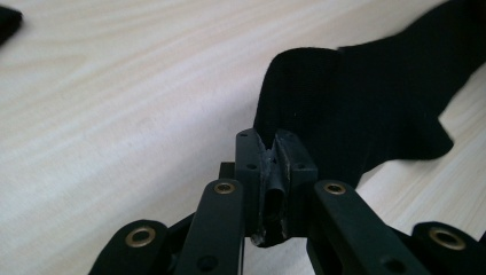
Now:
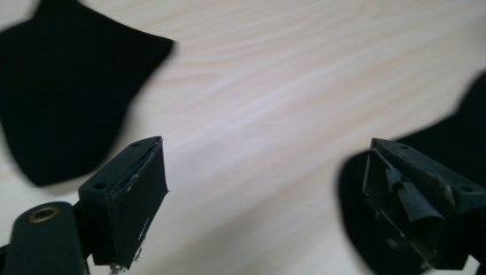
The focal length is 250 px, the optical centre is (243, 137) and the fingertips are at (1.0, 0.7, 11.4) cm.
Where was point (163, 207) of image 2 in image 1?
out of view
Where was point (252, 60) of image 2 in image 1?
[135, 34]
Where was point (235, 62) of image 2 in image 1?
[111, 38]
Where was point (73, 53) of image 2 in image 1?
out of view
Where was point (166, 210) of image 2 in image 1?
out of view
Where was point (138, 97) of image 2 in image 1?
out of view
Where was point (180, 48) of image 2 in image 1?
[33, 21]
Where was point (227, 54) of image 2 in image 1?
[101, 28]
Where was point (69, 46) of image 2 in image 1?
out of view
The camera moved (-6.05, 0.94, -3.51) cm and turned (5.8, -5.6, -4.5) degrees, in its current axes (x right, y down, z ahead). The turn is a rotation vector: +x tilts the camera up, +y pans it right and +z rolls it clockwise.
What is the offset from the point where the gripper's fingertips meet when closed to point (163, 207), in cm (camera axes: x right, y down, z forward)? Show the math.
In image 1: out of view, so can't triangulate
Depth by eye ≈ 15.3 cm
Right of the camera = (x - centre x) · depth / focal length = (163 - 243) · 15.3 / 250 = -4.9 cm
Down from the camera = (y - centre y) · depth / focal length = (207 - 137) · 15.3 / 250 = 4.3 cm
Offset = (right, down, depth) - fingertips = (-4.9, 4.3, 15.3) - (1.0, 0.7, 11.4) = (-5.9, 3.6, 3.9) cm
Would closing now pinch that exact spot? no
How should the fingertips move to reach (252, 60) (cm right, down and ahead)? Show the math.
In image 1: (135, 34)
Lens distortion: small
Corrected for the turn = (135, 34) rotated by (-5.8, 5.6, 4.5) degrees = (173, 59)
Shift in x = 173 - 252 = -79 px
Pixels from centre = 173 - 243 = -70 px
Depth = (focal length · move right - pixels from centre · move ahead) / shift = (250 · (-6.05) - (-70) · (-3.51)) / (-79) = (-1512.5 - 245.7) / (-79) = -1758.2 / (-79) = 22.3 cm
Right of the camera ≈ 0.9 cm
Down from the camera ≈ -7.0 cm
Offset = (right, down, depth) - fingertips = (0.9, -7.0, 22.3) - (1.0, 0.7, 11.4) = (-0.1, -7.7, 10.9) cm
Would closing now pinch that exact spot? no
